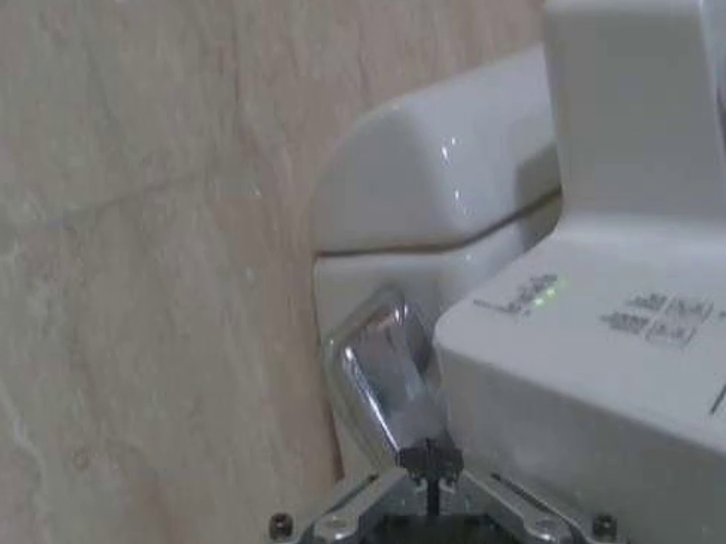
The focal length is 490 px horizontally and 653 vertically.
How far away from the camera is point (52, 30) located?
0.30m

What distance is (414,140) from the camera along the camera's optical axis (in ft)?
0.89

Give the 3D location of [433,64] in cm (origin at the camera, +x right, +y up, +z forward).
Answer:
(6.8, 14.8, 46.7)

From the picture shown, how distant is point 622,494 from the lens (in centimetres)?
13.3

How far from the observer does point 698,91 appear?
7.08 inches

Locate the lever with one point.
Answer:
[383, 376]

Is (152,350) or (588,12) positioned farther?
(152,350)

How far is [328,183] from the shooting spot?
33.7cm

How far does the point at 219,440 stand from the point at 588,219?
0.825 feet

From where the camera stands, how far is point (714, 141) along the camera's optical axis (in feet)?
0.59

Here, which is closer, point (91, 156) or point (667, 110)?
point (667, 110)

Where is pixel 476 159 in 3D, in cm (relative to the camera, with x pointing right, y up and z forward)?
(6.4, 4.7, 27.1)

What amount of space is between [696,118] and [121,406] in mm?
320

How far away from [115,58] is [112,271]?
0.10m

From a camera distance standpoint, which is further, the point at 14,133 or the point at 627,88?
the point at 14,133

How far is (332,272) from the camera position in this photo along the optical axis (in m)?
0.34

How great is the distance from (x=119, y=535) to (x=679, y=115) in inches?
13.22

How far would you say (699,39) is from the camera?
176 mm
